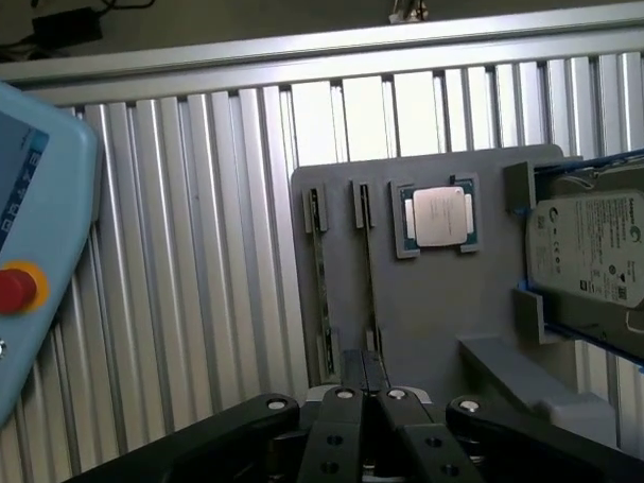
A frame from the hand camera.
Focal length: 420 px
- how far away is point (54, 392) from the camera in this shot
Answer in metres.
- 0.335 metres
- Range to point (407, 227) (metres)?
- 0.306 metres
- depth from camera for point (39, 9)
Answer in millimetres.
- 1179 millimetres
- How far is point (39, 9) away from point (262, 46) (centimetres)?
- 125.3 centimetres
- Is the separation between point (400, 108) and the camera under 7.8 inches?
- no
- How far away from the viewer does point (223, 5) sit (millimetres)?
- 1148 millimetres
